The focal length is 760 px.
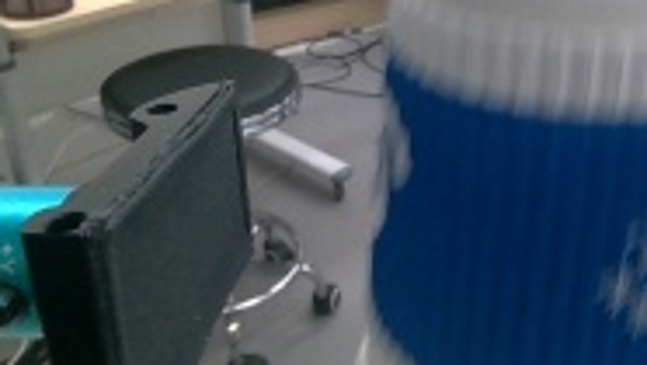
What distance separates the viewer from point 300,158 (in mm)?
1979

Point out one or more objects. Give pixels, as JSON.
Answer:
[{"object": "blue-banded cup", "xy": [575, 227]}]

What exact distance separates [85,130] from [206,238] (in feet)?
7.38

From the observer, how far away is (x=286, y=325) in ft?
5.25

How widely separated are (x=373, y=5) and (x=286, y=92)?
1.76m

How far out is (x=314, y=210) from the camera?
1923 millimetres

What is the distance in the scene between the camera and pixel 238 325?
1613 millimetres

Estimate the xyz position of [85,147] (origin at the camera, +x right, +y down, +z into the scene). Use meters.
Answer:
(-0.627, -0.099, 2.170)

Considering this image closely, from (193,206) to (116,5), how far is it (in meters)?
1.28

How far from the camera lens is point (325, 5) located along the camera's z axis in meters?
2.85

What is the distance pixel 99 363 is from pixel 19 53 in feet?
5.83

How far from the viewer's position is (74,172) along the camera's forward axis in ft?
6.77

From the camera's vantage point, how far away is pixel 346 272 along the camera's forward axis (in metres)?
1.72

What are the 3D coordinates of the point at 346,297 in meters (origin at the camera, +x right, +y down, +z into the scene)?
(0.056, 0.243, 1.651)

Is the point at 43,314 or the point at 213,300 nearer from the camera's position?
the point at 43,314

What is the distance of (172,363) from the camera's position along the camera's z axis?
0.09 meters
